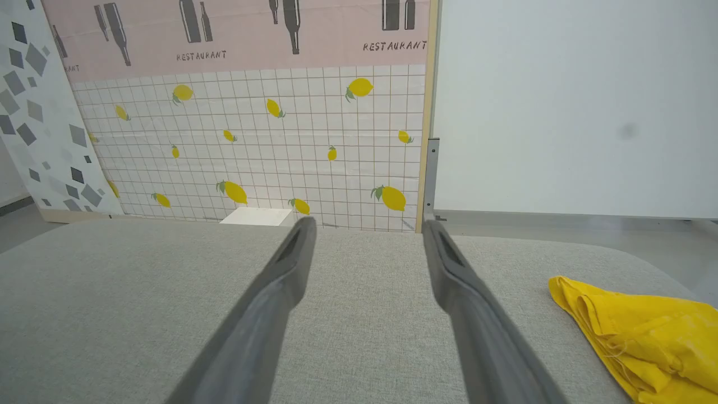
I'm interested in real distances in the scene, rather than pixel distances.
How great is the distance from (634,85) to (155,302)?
1.33 meters

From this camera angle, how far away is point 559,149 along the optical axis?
964 mm

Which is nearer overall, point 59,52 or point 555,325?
point 555,325

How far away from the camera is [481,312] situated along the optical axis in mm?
69

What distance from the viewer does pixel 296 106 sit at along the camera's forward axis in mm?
876

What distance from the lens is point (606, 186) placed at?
991 mm

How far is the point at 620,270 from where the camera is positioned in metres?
0.36

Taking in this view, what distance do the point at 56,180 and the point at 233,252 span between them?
1429mm

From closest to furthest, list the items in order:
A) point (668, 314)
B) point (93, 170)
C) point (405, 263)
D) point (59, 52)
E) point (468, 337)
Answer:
point (468, 337) → point (668, 314) → point (405, 263) → point (59, 52) → point (93, 170)

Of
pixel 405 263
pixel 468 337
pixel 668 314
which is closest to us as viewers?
pixel 468 337

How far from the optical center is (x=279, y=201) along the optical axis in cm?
103.5

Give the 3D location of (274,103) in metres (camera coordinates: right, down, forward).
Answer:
(-0.272, -0.311, 0.883)

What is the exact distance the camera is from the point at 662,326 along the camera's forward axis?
0.21m

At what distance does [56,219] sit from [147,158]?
30.60 inches

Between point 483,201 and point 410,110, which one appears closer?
point 410,110

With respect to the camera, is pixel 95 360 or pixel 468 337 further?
pixel 95 360

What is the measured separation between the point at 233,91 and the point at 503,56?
2.868ft

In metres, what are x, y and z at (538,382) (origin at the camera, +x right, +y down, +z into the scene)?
(0.035, 0.035, 0.052)

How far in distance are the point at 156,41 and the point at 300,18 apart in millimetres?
486

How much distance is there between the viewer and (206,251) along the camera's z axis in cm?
41.1

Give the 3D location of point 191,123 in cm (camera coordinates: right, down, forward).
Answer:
(-58.4, -27.1, 95.5)

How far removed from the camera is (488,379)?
0.06 meters

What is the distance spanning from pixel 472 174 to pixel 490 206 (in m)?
0.16
